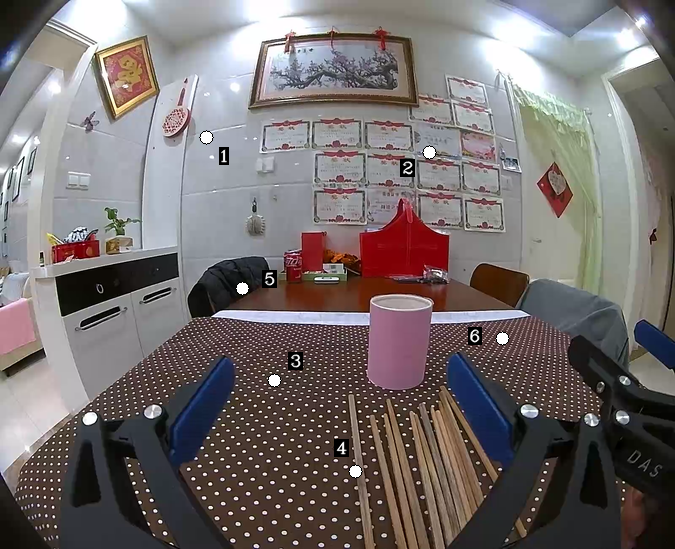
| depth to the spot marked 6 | 429 millimetres |
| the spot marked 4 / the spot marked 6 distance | 399 millimetres |
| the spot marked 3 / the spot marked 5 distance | 662 millimetres |
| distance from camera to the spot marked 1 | 1231 millimetres |
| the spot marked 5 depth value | 915 millimetres |
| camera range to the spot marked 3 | 322 millimetres |
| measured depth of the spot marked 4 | 179 millimetres |
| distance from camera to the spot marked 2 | 1220 millimetres |
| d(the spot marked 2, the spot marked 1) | 1289 millimetres |
